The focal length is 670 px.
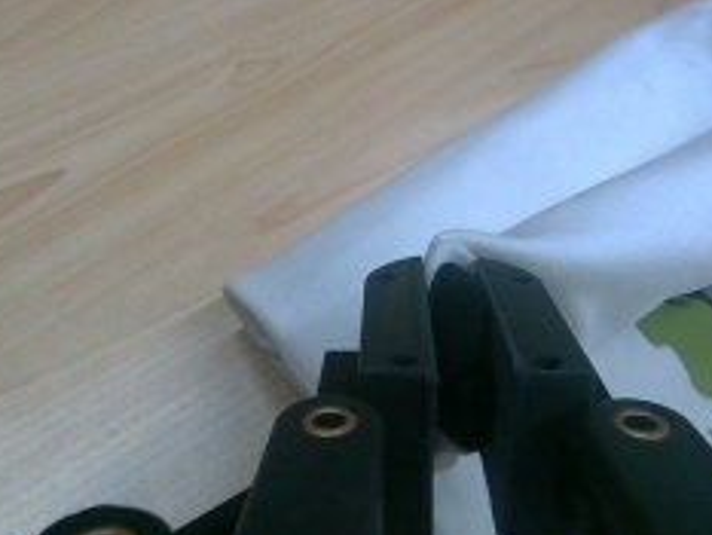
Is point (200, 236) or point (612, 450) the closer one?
point (612, 450)

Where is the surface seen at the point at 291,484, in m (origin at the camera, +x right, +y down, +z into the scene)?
(-0.006, 0.020, 0.061)

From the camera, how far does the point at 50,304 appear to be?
0.180m

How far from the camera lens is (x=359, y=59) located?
24.2 centimetres

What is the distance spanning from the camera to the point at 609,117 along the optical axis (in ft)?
0.586

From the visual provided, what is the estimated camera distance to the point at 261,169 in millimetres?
211

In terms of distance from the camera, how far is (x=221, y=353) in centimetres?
17.5

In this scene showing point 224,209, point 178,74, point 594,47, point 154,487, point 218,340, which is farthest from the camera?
point 594,47

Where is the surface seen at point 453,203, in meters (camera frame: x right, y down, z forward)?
(0.023, -0.015, 0.157)

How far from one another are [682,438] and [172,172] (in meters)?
0.174

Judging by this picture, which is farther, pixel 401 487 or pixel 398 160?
pixel 398 160

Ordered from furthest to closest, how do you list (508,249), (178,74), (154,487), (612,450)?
(178,74) → (154,487) → (508,249) → (612,450)

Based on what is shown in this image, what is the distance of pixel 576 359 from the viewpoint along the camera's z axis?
2.90 inches

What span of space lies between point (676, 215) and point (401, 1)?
0.170m

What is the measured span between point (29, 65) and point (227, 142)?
0.077m

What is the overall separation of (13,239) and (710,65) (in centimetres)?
20.6

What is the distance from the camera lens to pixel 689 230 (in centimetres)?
13.2

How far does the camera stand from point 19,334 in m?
0.175

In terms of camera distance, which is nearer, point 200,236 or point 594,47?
point 200,236

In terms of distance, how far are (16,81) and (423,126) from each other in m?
0.137

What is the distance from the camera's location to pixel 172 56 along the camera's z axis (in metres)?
0.237

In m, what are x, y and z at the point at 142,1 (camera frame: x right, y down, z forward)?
(-0.081, -0.101, 0.254)

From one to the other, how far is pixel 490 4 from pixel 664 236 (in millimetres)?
172
